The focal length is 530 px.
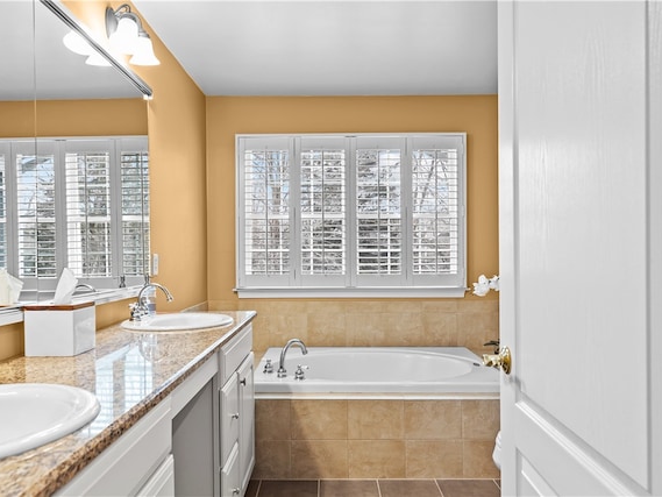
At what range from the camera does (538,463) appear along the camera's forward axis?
1.04 metres

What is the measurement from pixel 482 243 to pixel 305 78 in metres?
1.83

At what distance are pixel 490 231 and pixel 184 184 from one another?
7.63 feet

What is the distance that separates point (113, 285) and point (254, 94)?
2199 millimetres

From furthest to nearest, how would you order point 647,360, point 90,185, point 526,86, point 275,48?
point 275,48
point 90,185
point 526,86
point 647,360

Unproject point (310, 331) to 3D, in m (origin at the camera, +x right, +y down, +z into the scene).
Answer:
(-0.16, 0.64, 4.09)

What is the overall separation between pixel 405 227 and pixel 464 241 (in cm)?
47

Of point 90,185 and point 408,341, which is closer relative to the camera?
point 90,185

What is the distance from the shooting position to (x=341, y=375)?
3881mm

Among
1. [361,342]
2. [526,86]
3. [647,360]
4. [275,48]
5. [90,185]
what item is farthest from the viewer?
[361,342]

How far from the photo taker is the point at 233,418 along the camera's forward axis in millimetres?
2314

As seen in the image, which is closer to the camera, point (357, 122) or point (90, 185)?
point (90, 185)

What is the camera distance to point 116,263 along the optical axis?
7.94 feet

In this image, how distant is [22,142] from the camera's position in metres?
1.68

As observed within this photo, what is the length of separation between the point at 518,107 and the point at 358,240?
9.92 feet

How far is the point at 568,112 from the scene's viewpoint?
877 millimetres

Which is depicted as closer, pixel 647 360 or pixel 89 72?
pixel 647 360

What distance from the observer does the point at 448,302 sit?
162 inches

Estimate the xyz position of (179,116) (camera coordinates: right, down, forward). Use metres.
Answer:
(-0.97, -0.85, 3.38)

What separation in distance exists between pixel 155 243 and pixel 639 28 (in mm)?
2604

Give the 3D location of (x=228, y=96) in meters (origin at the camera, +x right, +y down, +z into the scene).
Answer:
(-0.80, -1.18, 4.10)

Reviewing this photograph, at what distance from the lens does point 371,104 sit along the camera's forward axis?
4.12m

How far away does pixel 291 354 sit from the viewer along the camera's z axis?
3.86m
